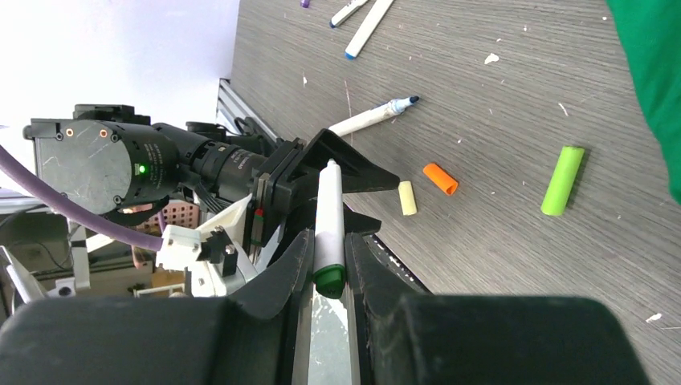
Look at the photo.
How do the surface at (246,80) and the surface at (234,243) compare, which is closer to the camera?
surface at (234,243)

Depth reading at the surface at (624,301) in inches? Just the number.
7.5

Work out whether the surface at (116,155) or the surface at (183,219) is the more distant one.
surface at (183,219)

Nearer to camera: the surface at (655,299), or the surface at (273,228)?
surface at (655,299)

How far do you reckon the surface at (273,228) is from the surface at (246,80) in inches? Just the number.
19.2

